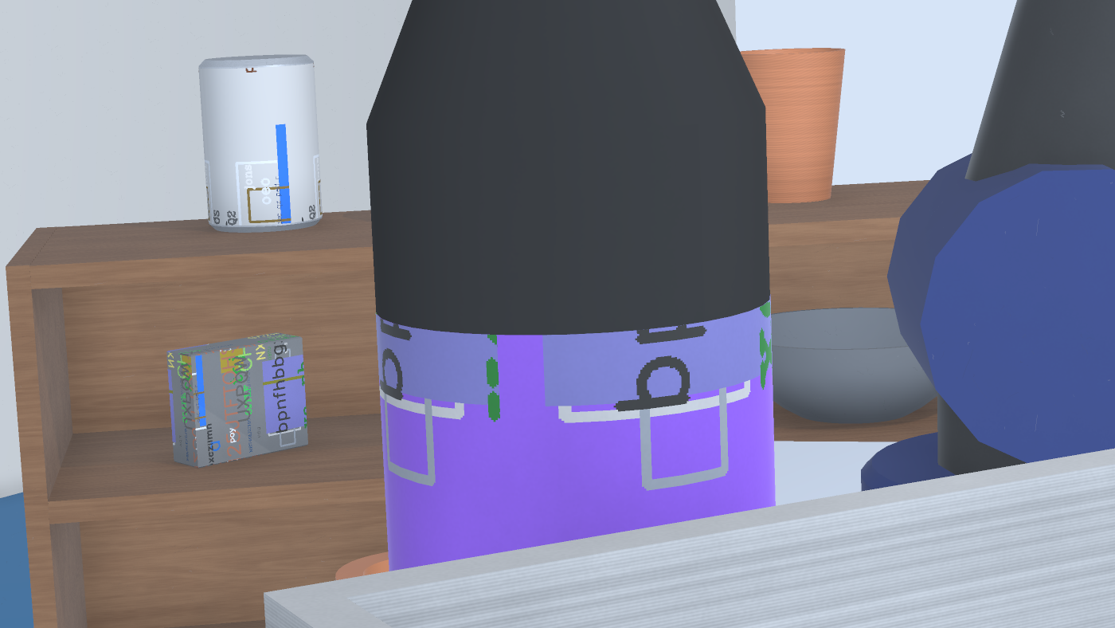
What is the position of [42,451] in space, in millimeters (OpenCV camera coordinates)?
(-306, 82, 1315)

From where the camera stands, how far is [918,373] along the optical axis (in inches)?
55.58

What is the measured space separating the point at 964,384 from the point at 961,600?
333mm

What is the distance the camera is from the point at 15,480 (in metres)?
3.880

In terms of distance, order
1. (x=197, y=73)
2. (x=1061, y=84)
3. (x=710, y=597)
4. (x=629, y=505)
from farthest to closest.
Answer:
(x=197, y=73), (x=1061, y=84), (x=629, y=505), (x=710, y=597)

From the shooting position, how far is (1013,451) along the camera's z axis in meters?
0.723

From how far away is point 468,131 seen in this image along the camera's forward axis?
1.276ft

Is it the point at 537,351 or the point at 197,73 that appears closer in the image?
the point at 537,351

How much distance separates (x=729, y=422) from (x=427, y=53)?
0.284ft

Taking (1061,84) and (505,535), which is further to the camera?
(1061,84)

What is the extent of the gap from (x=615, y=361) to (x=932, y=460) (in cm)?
41.5

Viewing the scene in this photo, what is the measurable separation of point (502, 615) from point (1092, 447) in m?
0.412

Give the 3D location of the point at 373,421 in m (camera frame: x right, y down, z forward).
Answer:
(-0.126, 0.073, 1.517)

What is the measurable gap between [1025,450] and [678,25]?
1.195 ft

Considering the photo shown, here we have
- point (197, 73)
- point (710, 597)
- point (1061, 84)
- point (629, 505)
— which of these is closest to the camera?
point (710, 597)

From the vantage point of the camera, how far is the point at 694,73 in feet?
1.298

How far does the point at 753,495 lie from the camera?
413mm

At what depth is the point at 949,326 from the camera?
2.355 feet

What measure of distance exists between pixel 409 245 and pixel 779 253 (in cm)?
117.8

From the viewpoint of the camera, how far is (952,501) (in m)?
0.391

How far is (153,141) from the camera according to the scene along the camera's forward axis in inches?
160.83

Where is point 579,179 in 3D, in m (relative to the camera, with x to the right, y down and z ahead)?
(0.004, -0.023, 0.386)

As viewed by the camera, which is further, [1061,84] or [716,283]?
[1061,84]
